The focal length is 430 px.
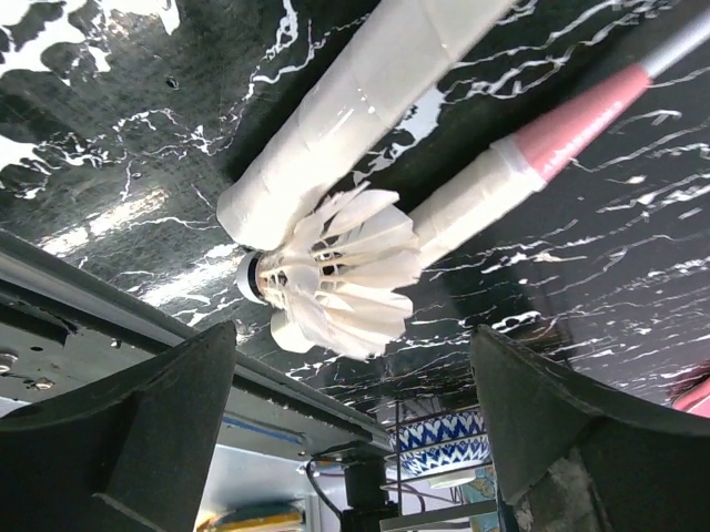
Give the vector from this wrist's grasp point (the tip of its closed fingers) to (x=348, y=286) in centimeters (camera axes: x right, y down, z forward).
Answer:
(-0.2, -1.2, 4.9)

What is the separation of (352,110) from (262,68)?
1.32 inches

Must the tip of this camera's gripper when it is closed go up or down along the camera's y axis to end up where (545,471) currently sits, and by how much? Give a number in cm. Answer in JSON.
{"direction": "down", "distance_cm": 2.0}

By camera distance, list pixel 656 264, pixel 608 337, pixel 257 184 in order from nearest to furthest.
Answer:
1. pixel 257 184
2. pixel 656 264
3. pixel 608 337

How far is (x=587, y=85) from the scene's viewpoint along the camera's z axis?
0.515 ft

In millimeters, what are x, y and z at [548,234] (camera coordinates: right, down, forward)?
(105, -20, 236)

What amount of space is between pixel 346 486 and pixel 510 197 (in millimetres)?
587

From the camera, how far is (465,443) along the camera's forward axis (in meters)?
0.42

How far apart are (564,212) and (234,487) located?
760 mm

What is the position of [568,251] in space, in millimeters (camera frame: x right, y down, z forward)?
(125, -11, 254)

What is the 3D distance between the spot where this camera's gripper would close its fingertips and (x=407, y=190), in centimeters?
7.3

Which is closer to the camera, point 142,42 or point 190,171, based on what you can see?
point 142,42

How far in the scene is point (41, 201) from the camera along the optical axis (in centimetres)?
16.7

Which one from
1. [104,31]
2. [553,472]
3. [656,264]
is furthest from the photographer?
[656,264]

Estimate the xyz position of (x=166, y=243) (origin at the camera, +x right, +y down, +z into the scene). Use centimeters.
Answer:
(-8.7, -1.2, 19.9)

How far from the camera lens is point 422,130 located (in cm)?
16.4

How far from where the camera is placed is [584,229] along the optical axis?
9.33 inches

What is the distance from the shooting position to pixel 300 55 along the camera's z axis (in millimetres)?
133

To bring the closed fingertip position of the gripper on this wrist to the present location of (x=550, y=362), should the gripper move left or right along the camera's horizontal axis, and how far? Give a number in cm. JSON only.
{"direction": "right", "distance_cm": 4.8}

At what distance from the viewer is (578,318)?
0.34 metres

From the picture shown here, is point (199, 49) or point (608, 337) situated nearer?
point (199, 49)

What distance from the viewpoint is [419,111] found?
0.16 m

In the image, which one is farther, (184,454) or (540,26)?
(540,26)

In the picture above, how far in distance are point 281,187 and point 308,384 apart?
0.869 feet

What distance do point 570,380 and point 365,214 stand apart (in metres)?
0.11

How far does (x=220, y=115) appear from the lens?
0.482 feet

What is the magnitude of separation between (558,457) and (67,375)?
31.6 centimetres
